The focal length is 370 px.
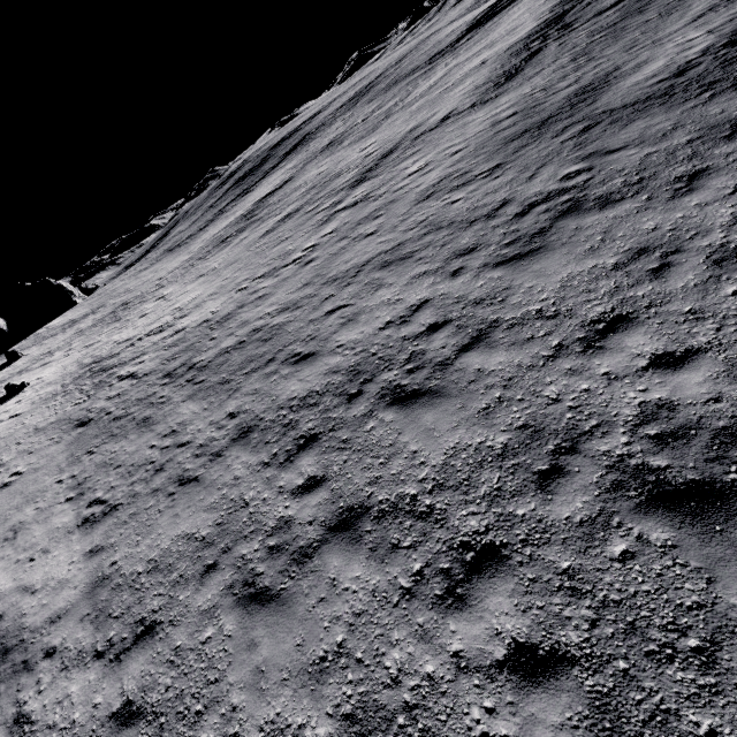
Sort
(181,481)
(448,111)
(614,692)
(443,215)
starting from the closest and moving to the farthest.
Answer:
1. (614,692)
2. (181,481)
3. (443,215)
4. (448,111)

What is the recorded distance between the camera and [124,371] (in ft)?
57.0

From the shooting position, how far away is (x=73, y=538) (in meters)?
9.12

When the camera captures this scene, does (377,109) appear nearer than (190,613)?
No

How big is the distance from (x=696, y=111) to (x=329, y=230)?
1299 cm

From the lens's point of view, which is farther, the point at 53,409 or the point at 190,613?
the point at 53,409

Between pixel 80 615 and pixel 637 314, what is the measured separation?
37.4 ft

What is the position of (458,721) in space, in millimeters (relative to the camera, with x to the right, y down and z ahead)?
(896, 3500, 3654)

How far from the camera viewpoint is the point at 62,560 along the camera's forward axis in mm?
8633

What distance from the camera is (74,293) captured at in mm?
62719

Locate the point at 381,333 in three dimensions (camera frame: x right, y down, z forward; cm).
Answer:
(32, -85, 894)

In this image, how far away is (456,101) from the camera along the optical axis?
834 inches

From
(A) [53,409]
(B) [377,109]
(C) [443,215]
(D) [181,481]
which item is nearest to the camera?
(D) [181,481]

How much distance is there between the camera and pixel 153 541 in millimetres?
7680

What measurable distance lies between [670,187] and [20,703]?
1514 centimetres

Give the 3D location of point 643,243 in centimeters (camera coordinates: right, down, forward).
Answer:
(496, -225, 665)

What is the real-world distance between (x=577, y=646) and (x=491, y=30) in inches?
1641

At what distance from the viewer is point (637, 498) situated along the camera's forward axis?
4.14 meters

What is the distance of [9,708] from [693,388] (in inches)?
462

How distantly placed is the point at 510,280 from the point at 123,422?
13112mm

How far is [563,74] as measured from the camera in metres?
15.0

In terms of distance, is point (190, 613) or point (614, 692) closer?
point (614, 692)

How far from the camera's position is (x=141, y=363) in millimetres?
17188
